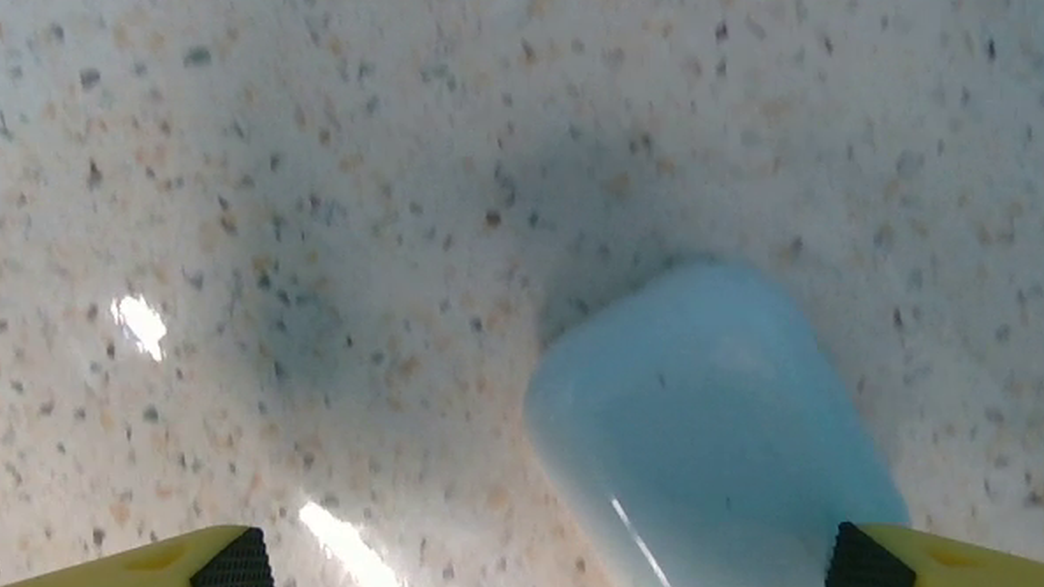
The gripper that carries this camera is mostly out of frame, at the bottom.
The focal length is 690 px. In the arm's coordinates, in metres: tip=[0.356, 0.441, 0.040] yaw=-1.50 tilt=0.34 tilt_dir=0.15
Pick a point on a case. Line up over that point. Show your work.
Case: at (712, 482)
Spot straight below the gripper: (551, 506)
Offset right in the picture ≈ 0.023 m
Offset up in the picture ≈ 0.008 m
Picture right, in the arm's axes = (cos(yaw), sin(yaw)) = (cos(-1.50), sin(-1.50)) = (0.071, -0.997)
Picture up, in the arm's axes = (-sin(yaw), cos(yaw)) = (0.997, 0.071)
Move = offset right * picture right + offset up * picture up = 0.023 * (0.071, -0.997) + 0.008 * (0.997, 0.071) = (0.010, -0.022) m
Goal = tip + move = (0.356, 0.441) + (0.010, -0.022) = (0.366, 0.419) m
Length of the move = sqrt(0.010^2 + (-0.022)^2) = 0.024 m
Lined up to begin with (within 0.02 m)? 0.024 >= 0.02, so no
